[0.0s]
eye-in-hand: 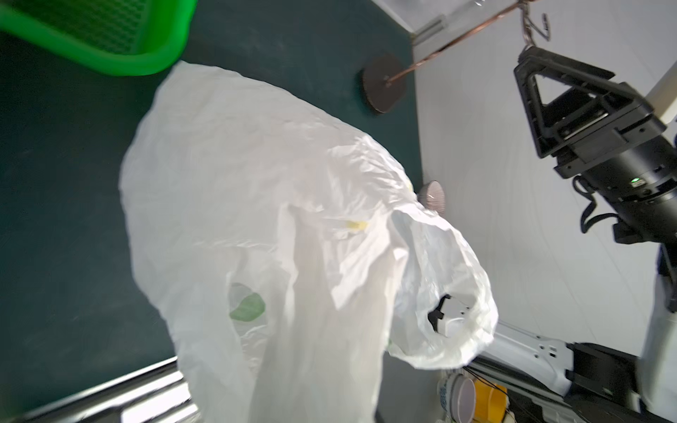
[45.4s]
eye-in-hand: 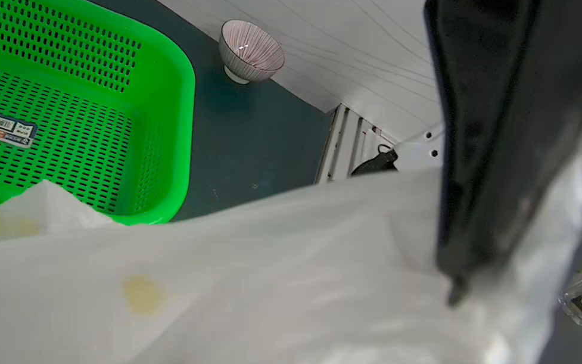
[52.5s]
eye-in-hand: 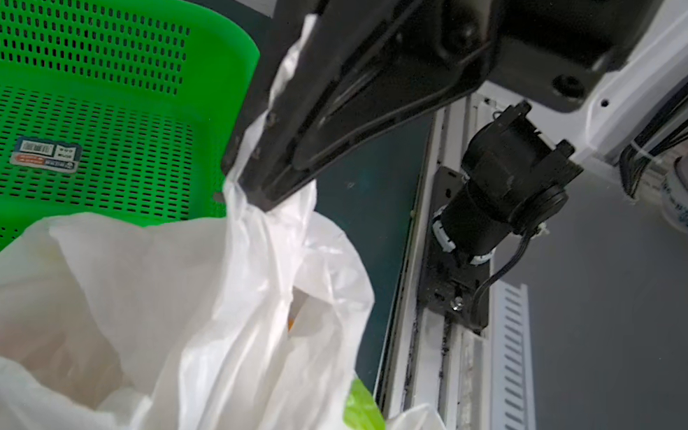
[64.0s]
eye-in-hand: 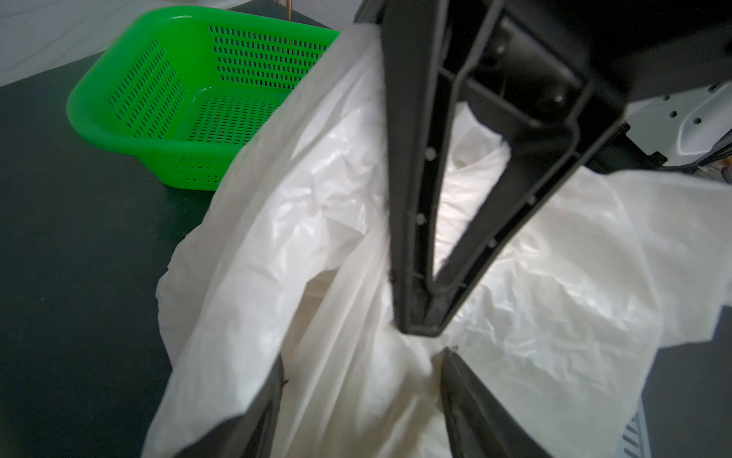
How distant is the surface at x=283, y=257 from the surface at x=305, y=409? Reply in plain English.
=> Estimated: 4.7 centimetres.
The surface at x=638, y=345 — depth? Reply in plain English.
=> It's 8.4 centimetres away.
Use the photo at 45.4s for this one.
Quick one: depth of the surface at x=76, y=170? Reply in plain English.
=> Looks like 38.9 centimetres.
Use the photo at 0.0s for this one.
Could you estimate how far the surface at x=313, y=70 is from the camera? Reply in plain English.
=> Roughly 49.0 centimetres from the viewpoint.
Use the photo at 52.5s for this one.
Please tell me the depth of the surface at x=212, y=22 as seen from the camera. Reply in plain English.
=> Roughly 43.8 centimetres.
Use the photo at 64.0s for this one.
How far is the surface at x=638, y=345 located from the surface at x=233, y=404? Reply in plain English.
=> Approximately 12.2 centimetres.
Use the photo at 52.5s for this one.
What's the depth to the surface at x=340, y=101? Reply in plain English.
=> I'd estimate 12.3 centimetres.
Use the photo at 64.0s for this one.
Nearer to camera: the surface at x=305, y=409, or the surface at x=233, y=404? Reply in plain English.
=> The surface at x=233, y=404.
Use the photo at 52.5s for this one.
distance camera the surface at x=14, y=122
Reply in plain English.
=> Approximately 38.5 centimetres.
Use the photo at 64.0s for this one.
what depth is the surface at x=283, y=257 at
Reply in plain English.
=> Somewhere near 6.6 centimetres.
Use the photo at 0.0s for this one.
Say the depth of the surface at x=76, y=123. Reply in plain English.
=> 26.4 centimetres or so.
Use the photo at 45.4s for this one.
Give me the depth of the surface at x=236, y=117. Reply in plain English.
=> Roughly 58.8 centimetres.
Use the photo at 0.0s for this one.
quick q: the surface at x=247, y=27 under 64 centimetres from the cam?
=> Yes.
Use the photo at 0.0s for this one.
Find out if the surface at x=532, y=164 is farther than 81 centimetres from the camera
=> No.
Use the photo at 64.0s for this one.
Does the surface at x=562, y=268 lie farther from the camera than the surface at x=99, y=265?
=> No.
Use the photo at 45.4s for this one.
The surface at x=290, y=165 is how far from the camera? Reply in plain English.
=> It's roughly 59.4 centimetres from the lens.
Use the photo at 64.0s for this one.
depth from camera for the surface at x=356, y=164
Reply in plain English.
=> The depth is 7.2 centimetres.
